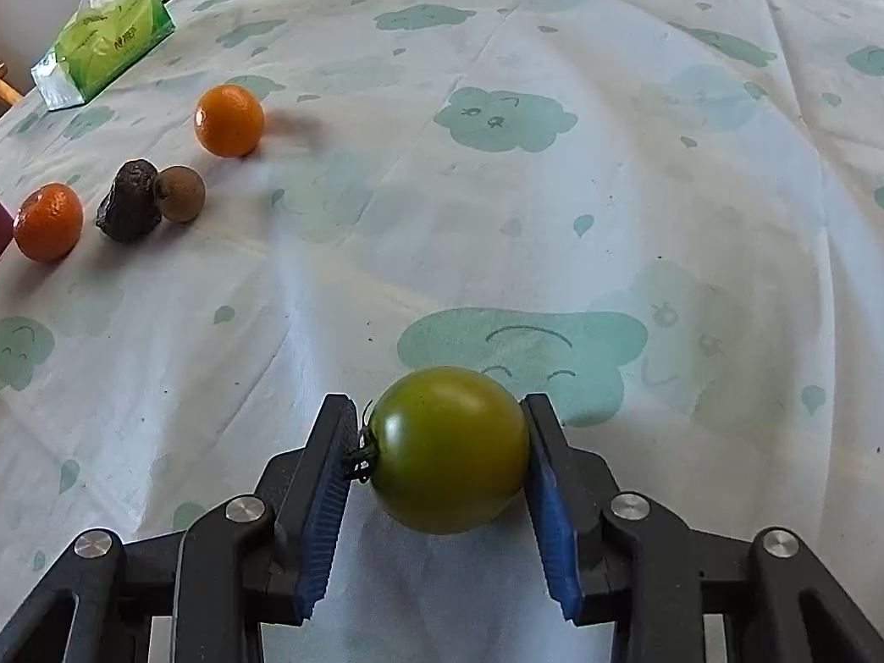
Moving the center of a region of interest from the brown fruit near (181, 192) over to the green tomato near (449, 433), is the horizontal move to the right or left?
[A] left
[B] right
B

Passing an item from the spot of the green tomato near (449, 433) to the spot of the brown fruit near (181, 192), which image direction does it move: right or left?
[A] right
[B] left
B

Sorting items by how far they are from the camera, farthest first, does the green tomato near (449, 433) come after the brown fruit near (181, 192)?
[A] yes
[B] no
A

